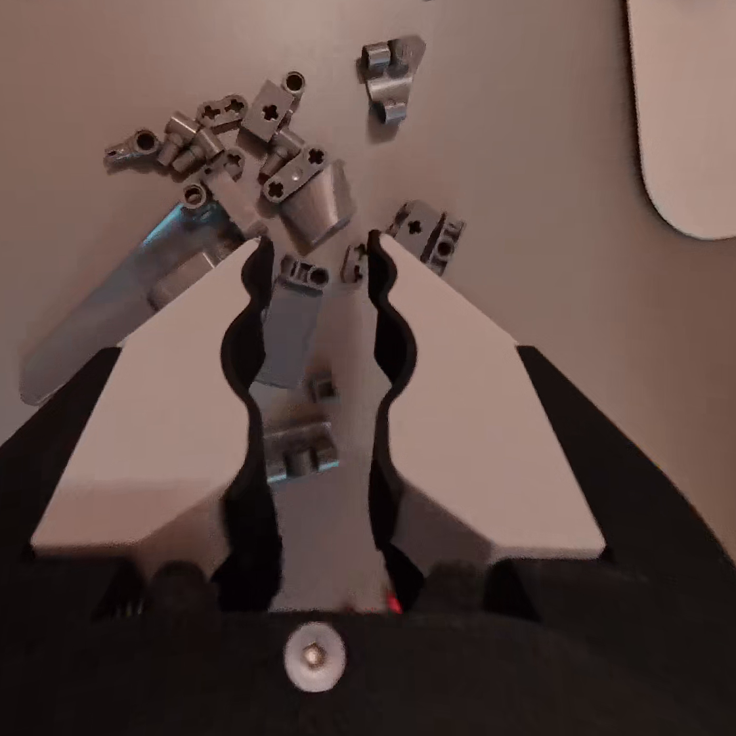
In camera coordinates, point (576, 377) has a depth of 20 centimetres.
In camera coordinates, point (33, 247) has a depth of 14 centimetres.
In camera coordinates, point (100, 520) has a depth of 7 centimetres.
